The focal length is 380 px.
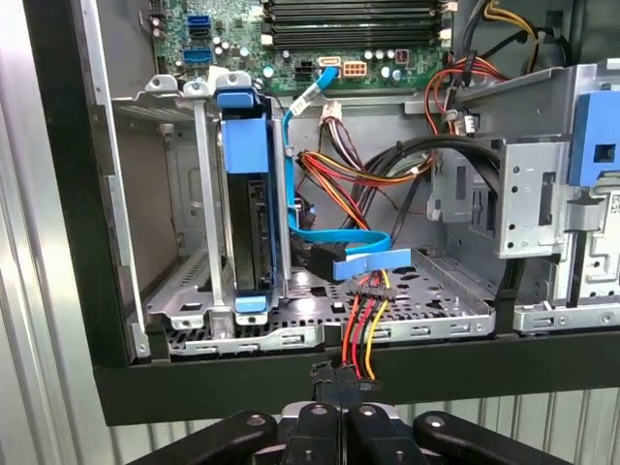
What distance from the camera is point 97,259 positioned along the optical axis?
18.3 centimetres

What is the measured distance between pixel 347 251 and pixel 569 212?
13.3 centimetres

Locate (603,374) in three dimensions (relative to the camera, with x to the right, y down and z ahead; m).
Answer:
(0.166, 0.078, 0.215)

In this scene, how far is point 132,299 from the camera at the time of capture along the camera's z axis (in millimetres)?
197

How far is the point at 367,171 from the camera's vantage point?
0.922ft

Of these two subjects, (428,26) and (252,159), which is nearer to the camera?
(252,159)

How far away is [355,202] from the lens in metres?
0.297

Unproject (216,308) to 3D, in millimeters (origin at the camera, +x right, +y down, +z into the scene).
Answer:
(-51, 39, 211)

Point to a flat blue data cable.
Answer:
(334,247)

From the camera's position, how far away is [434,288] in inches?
11.08

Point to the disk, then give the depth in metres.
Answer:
(254, 233), 0.206 metres

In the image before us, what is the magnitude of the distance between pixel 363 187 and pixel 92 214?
190mm

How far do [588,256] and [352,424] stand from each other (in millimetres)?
181

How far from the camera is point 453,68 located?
30.0 centimetres

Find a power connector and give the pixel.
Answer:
(336, 376)

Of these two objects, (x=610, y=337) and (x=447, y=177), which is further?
(x=447, y=177)

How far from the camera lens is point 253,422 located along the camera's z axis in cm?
10.6

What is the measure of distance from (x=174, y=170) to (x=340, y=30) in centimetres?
18.5

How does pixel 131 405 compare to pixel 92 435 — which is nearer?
pixel 131 405

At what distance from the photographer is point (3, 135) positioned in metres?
0.331
